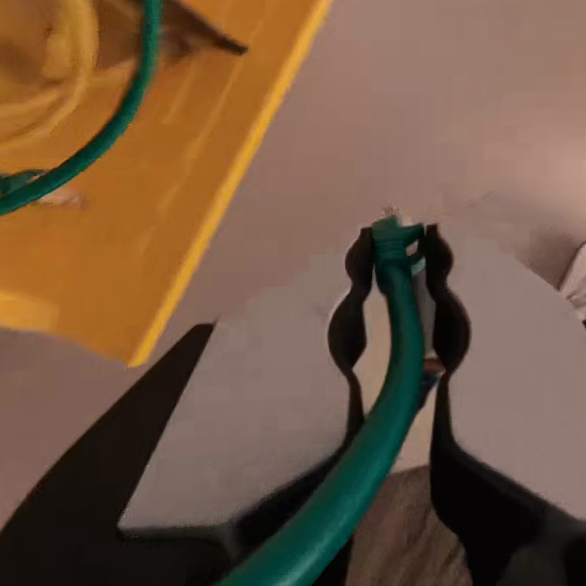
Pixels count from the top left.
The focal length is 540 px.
Find out if the spot at (x=388, y=564) is farther than 1 metre from the camera
(A) Yes (B) No
A
how far apart the spot at (x=113, y=88) and the spot at (x=388, y=564)
(A) 0.75 metres (B) 1.46 metres (C) 2.86 metres
C
distance camera the spot at (x=113, y=88)
(A) 0.27 metres (B) 0.47 metres
A
Determine the distance from the spot at (x=461, y=53) to the spot at (x=161, y=502).
(A) 2.07 metres (B) 0.46 metres (C) 0.22 metres (D) 0.98 metres
B
